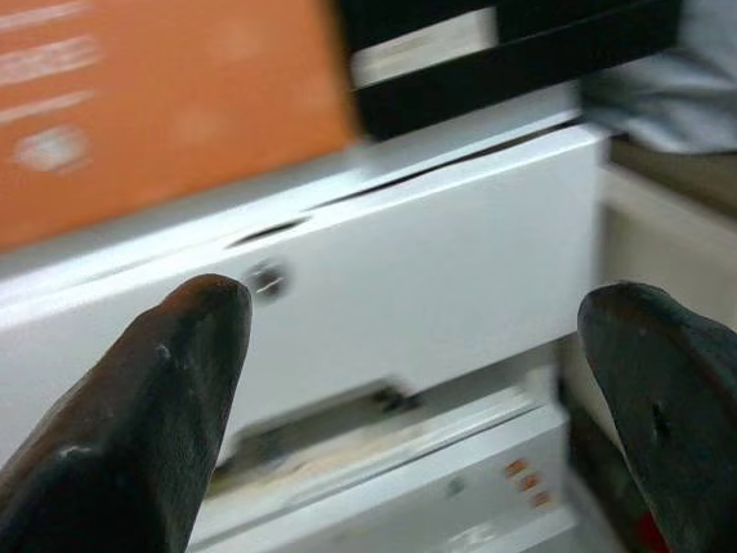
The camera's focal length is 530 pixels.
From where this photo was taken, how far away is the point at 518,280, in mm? ~332 millimeters
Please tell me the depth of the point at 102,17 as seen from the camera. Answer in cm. ~22.6 centimeters
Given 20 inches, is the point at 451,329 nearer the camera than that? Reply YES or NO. YES
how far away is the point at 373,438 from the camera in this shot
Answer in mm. ~416 millimeters
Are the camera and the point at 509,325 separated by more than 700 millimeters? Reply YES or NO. NO
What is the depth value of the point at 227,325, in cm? ~8.8 centimeters
